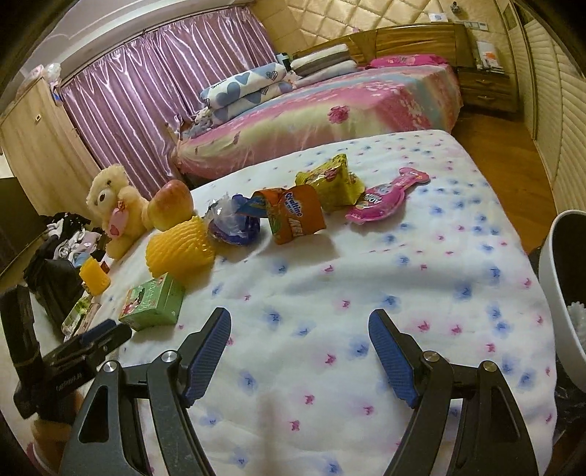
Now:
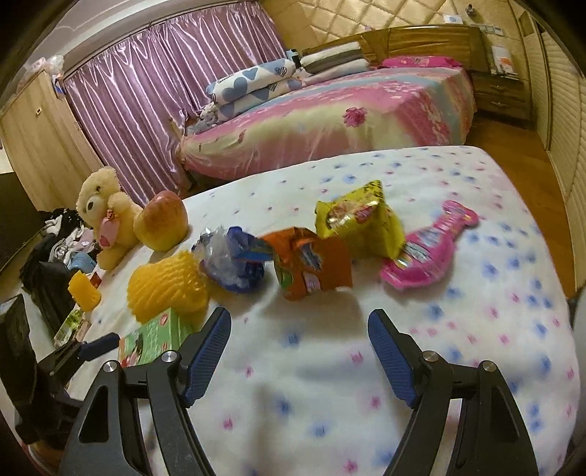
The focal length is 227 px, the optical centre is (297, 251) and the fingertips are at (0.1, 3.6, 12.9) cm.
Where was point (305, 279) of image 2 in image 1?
[290, 224]
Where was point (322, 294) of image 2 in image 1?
[304, 236]
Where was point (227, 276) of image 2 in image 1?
[231, 229]
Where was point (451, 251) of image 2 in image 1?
[402, 198]
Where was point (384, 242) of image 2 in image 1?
[347, 193]
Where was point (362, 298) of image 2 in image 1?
[334, 235]
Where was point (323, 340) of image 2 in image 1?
[305, 265]
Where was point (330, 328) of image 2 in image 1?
[310, 257]
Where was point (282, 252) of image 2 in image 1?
[272, 200]
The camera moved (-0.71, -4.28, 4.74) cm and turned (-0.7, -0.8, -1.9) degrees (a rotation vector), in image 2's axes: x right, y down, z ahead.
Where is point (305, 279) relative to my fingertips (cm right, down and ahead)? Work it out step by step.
Match in image 1: (290, 224)
Lens distortion: small
With the camera's turn undone = (290, 224) rotated by (0.7, 0.8, 1.9) degrees = (294, 221)
Parallax in y = 221 - 279 = -58 px
Pixels from centre = 221 - 251 = -30 px
Depth = (focal length * move down - pixels from centre * move ahead) / parallax = (227 * (-4.28) - (-30) * 4.74) / (-58) = (-971.56 - (-142.2)) / (-58) = -829.36 / (-58) = 14.3 cm
Right of the camera = (x - centre x) * depth / focal length = (305 - 297) * 14.3 / 227 = 0.5 cm
Down from the camera = (y - centre y) * depth / focal length = (279 - 251) * 14.3 / 227 = 1.8 cm
Offset = (right, down, depth) - fingertips = (0.5, 1.8, 14.3) - (0.1, 3.6, 12.9) = (0.4, -1.8, 1.4) cm
Between the fingers? no
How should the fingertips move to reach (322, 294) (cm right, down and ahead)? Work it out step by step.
Match in image 1: (304, 236)
Lens distortion: small
With the camera's turn undone = (304, 236) rotated by (0.7, 0.8, 1.9) degrees = (308, 233)
Parallax in y = 233 - 294 = -61 px
Pixels from centre = 233 - 251 = -18 px
Depth = (focal length * move down - pixels from centre * move ahead) / parallax = (227 * (-4.28) - (-18) * 4.74) / (-61) = (-971.56 - (-85.32)) / (-61) = -886.24 / (-61) = 14.5 cm
Right of the camera = (x - centre x) * depth / focal length = (322 - 297) * 14.5 / 227 = 1.6 cm
Down from the camera = (y - centre y) * depth / focal length = (294 - 251) * 14.5 / 227 = 2.7 cm
Offset = (right, down, depth) - fingertips = (1.6, 2.7, 14.5) - (0.1, 3.6, 12.9) = (1.5, -0.9, 1.6) cm
Between the fingers? no
